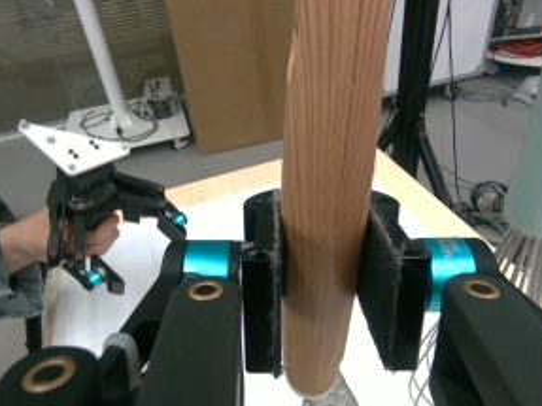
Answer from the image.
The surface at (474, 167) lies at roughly 1.83 metres from the camera.
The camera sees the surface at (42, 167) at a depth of 2.22 metres.
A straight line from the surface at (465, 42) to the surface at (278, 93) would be 1.12 metres long.
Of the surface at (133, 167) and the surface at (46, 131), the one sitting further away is the surface at (133, 167).
